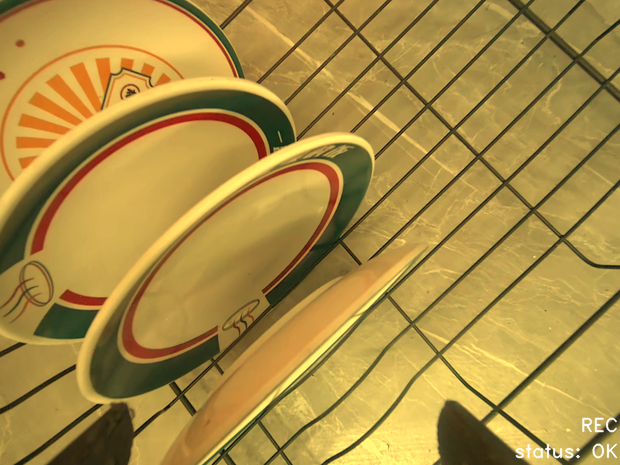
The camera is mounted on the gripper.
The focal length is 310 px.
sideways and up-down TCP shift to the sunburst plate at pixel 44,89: 11.6 cm to the left; 8.2 cm up
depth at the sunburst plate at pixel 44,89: 15.2 cm
